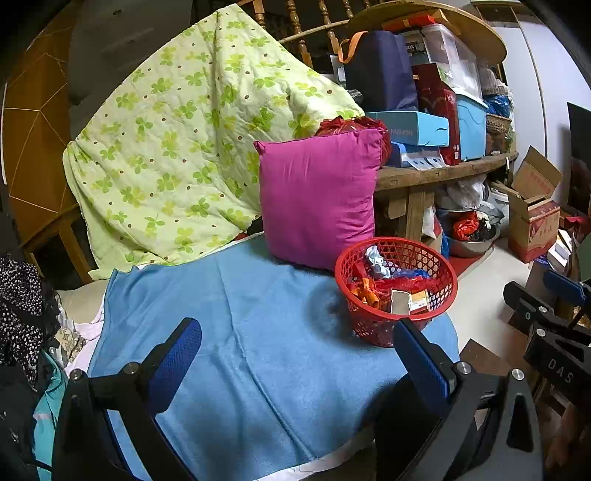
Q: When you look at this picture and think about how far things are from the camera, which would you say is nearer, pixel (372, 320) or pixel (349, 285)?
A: pixel (372, 320)
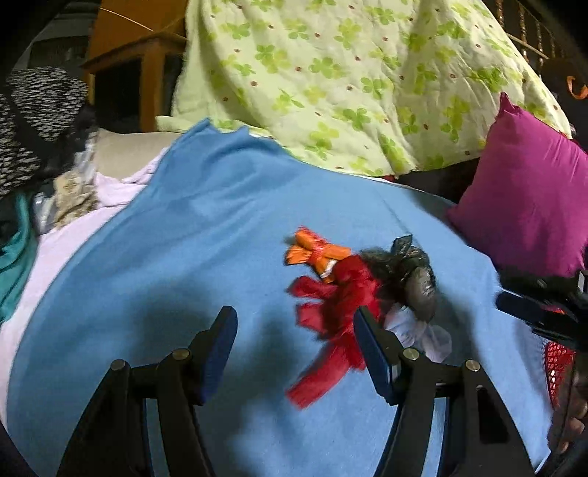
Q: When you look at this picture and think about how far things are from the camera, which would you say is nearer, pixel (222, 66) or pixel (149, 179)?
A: pixel (149, 179)
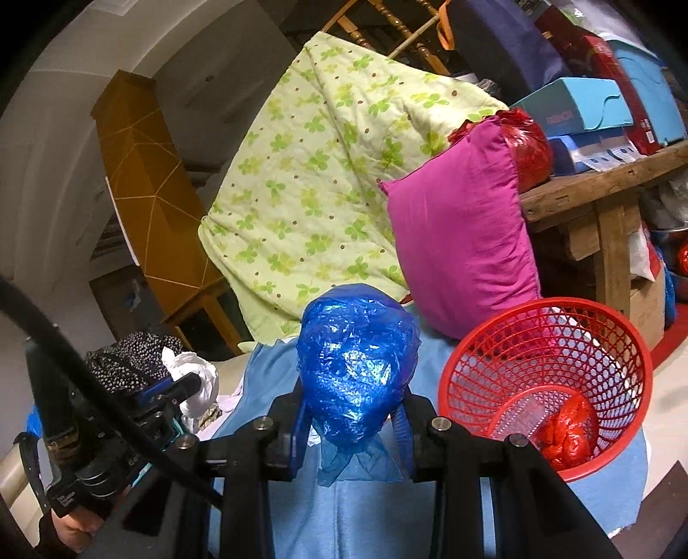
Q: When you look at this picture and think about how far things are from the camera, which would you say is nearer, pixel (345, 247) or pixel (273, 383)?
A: pixel (273, 383)
